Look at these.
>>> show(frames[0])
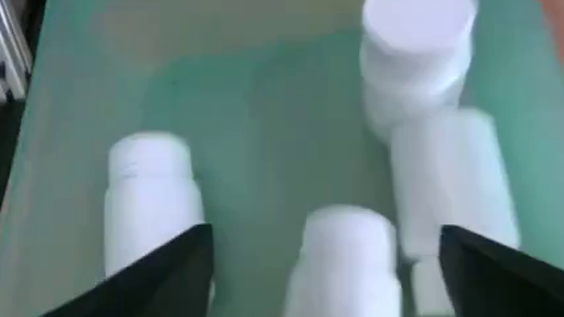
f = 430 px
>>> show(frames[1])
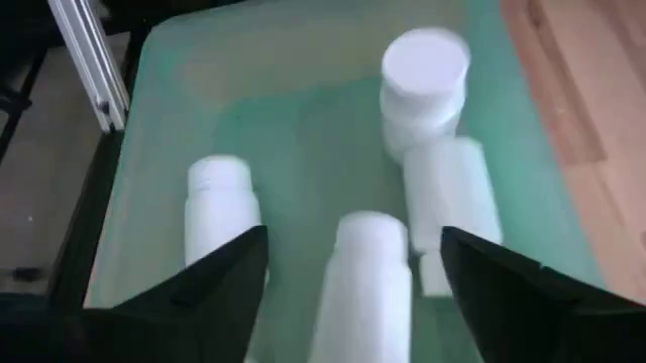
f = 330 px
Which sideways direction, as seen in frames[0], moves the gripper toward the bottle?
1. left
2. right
1.
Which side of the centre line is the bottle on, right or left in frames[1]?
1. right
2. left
2.
